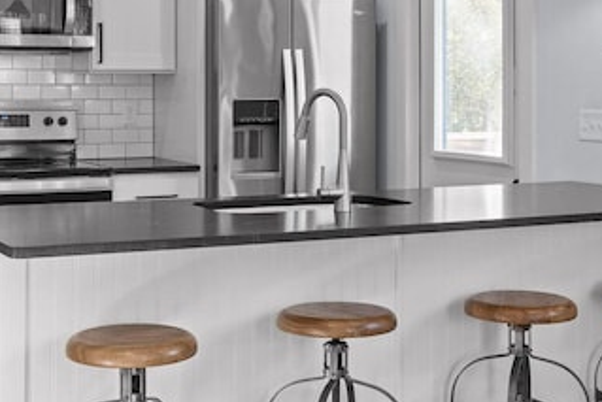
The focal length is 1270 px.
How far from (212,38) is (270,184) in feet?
2.46

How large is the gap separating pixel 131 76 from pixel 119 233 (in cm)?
327

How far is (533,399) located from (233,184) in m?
2.22

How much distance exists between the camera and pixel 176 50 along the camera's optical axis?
6350 mm

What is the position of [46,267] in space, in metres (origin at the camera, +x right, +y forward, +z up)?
(-0.70, 3.49, -0.18)

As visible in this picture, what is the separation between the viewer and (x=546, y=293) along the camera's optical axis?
410 cm

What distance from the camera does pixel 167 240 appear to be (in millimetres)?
3393

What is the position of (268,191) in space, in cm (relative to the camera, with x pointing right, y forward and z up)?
(-16, 613, 5)

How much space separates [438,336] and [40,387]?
1.32 metres

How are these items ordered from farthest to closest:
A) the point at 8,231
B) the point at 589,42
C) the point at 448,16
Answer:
the point at 448,16, the point at 589,42, the point at 8,231

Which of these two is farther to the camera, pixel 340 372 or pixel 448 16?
pixel 448 16

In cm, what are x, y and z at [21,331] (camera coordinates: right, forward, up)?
(-76, 345, -35)

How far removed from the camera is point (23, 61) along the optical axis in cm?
636

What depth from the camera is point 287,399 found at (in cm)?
388

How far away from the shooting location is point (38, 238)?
3322 mm

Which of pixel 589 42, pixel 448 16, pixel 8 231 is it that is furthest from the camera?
pixel 448 16

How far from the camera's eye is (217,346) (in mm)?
3755

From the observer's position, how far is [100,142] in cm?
659

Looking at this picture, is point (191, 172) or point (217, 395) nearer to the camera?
point (217, 395)

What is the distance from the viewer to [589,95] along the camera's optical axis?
5.05 m

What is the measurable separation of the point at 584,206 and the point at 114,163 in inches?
110

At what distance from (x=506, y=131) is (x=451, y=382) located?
1767 millimetres
